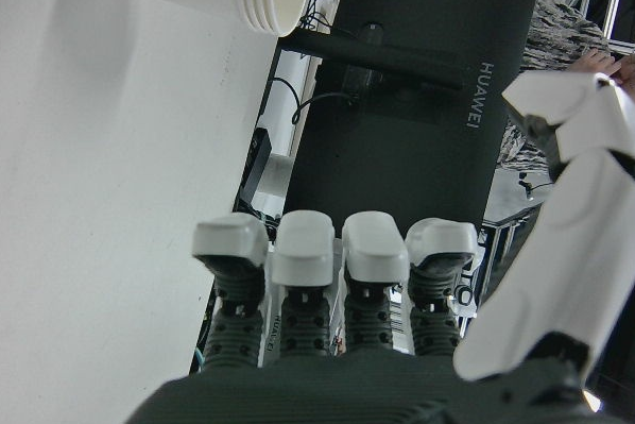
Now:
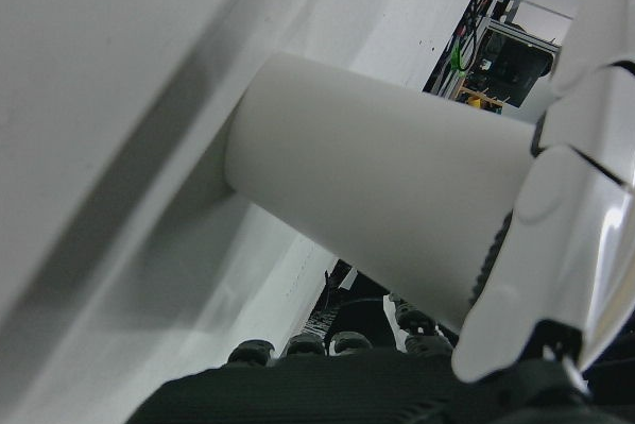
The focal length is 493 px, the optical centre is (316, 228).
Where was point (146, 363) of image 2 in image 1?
[98, 94]
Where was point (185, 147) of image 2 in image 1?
out of view
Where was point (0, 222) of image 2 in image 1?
out of view
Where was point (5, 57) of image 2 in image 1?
out of view
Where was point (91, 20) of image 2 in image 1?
out of view
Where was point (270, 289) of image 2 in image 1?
[195, 70]
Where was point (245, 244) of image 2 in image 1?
[145, 24]
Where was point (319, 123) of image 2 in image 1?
out of view
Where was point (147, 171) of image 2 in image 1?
out of view
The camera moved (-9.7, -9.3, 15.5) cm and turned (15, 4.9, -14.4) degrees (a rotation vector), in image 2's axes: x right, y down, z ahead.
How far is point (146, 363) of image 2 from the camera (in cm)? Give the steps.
In image 1: (98, 94)
Lens distortion: small
Corrected for the turn = (98, 94) rotated by (-15, -4.9, 14.4) degrees = (83, 168)
Shift in y = 168 - 363 = -195 px
Pixels from centre = 168 - 228 = -60 px
Depth = (focal length * move down - pixels from centre * move ahead) / shift = (493 * (-9.3) - (-60) * 15.5) / (-195) = (-4584.9 - (-930)) / (-195) = -3654.9 / (-195) = 18.7 cm
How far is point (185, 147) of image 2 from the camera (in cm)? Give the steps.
In image 1: out of view, so can't triangulate
Depth by eye: about 14.4 cm
